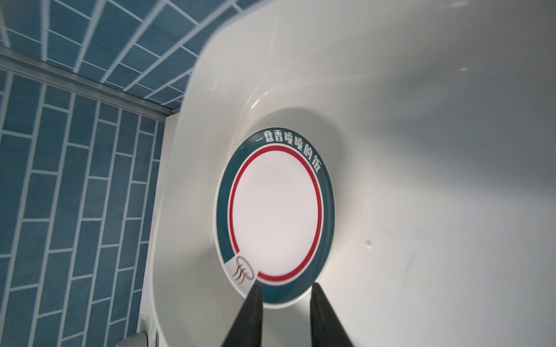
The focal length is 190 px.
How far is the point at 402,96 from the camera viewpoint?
0.166 metres

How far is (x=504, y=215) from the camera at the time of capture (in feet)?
0.404

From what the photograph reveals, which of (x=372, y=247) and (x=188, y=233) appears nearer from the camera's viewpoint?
(x=372, y=247)

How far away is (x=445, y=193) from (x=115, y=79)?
1.922 ft

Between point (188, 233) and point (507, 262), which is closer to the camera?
point (507, 262)

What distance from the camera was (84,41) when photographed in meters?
0.307

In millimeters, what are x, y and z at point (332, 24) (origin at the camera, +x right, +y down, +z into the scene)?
(43, -125, 167)

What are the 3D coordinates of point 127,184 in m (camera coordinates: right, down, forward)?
(-0.402, 0.010, 0.507)

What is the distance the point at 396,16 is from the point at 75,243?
2.205 ft

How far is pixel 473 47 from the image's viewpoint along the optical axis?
13.4cm

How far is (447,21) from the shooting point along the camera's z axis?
131mm

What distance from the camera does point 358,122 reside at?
0.615ft

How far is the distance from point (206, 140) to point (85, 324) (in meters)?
0.565

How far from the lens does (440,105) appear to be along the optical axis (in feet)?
0.490

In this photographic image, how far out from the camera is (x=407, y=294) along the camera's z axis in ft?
0.497

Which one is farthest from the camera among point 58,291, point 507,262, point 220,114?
point 58,291

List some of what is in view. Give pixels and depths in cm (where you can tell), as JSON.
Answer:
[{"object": "green-and-red ring", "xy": [275, 216]}, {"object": "plastic bin", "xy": [391, 89], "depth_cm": 17.2}]

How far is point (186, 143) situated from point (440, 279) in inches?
10.60
